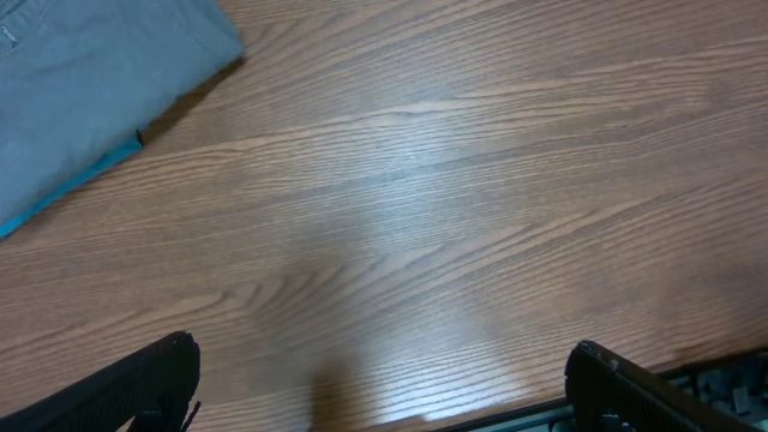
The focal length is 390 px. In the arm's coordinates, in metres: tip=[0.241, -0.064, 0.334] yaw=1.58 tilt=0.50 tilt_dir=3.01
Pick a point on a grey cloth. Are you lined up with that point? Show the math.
Grey cloth: pixel (102, 58)
Where the gripper would land: (360, 257)
Error right in the picture ≈ -0.237 m
Error up in the picture ≈ 0.185 m
Picture right, in the arm's axes = (cos(yaw), sin(yaw)) = (cos(1.58), sin(1.58)) = (-0.009, 1.000)
Picture up, in the arm's axes = (-sin(yaw), cos(yaw)) = (-1.000, -0.009)
Move = error right × picture right + error up × picture up = -0.237 × (-0.009, 1.000) + 0.185 × (-1.000, -0.009) = (-0.183, -0.239) m
Target = tip + move = (0.241, -0.064) + (-0.183, -0.239) = (0.058, -0.303) m
Distance to move = √((-0.183)² + (-0.239)²) = 0.301 m
Lined up (within 0.02 m)? 0.301 ≥ 0.02, so no
